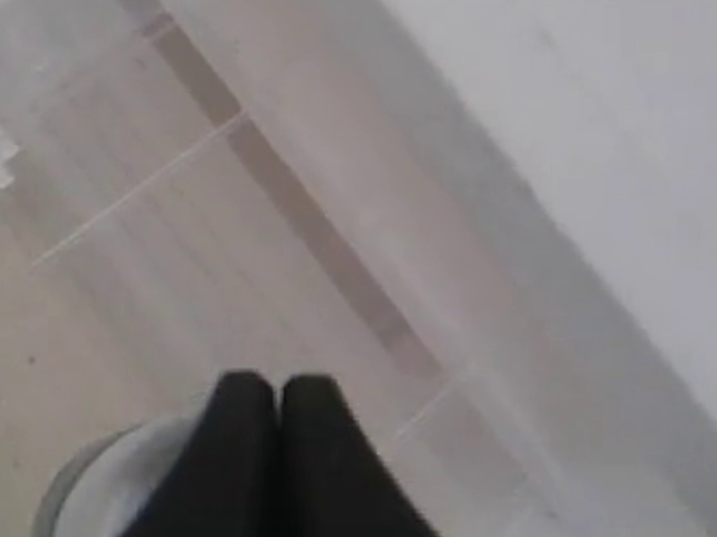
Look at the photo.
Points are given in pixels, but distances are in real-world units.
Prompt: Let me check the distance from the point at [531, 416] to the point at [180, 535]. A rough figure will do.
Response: approximately 6 inches

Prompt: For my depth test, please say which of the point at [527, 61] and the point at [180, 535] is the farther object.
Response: the point at [527, 61]

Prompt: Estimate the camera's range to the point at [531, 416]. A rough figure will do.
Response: approximately 9 inches

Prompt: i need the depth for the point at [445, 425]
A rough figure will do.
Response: approximately 10 inches

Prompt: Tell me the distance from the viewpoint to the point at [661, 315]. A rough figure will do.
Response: approximately 6 inches

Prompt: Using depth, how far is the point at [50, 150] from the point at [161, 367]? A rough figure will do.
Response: approximately 3 inches

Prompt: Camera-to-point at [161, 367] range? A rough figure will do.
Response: approximately 14 inches

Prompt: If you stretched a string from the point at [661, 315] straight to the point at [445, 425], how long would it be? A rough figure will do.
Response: approximately 5 inches

